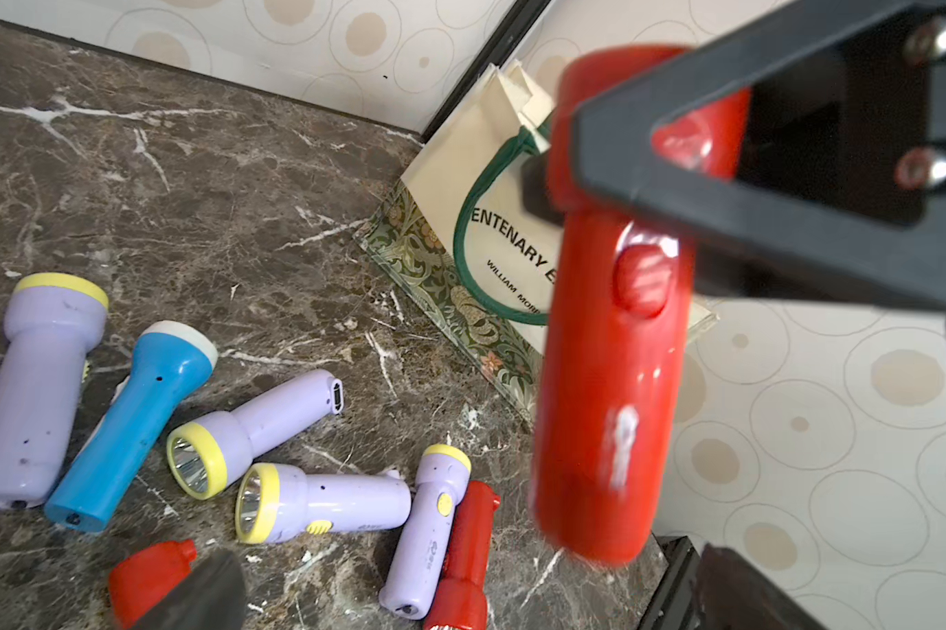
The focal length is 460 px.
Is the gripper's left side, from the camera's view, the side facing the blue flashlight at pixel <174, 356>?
Yes.

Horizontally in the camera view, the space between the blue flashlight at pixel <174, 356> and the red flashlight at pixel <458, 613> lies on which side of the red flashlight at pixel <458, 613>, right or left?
Left.

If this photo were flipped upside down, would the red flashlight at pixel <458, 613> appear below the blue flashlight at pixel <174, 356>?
No.

